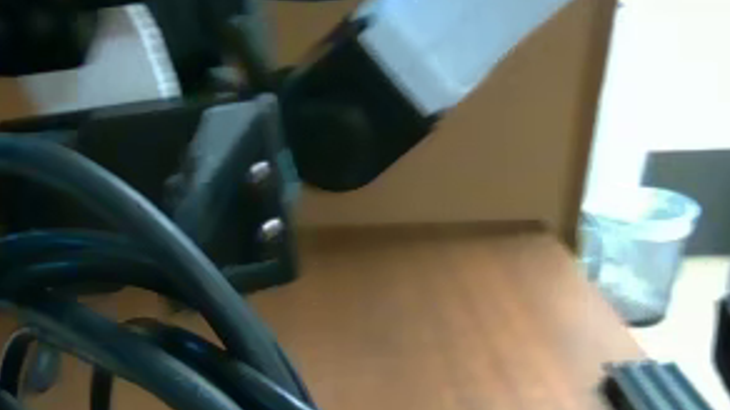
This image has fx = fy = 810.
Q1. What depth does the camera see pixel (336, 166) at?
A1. Approximately 36.0 centimetres

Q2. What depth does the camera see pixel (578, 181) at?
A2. Approximately 94.8 centimetres

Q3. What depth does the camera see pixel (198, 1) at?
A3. Approximately 34.1 centimetres

